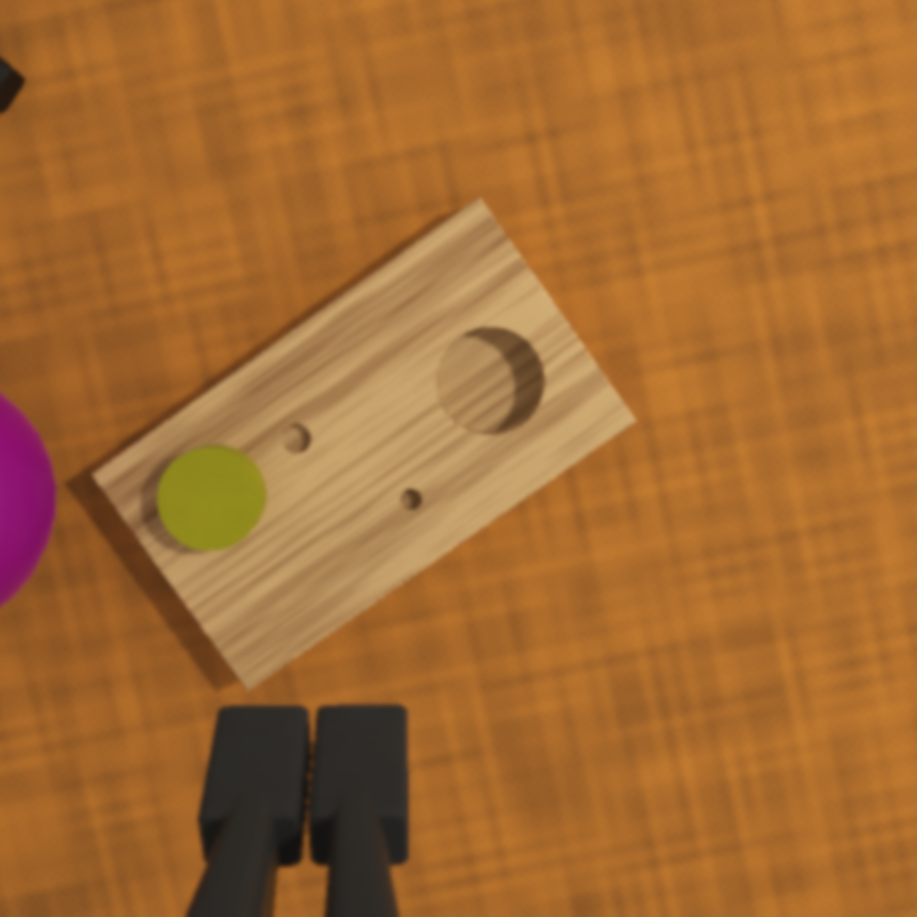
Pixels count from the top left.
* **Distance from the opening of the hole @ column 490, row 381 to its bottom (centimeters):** 1.1
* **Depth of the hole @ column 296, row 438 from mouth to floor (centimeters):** 0.4
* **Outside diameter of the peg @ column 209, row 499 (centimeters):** 2.6
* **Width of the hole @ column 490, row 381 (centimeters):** 2.8
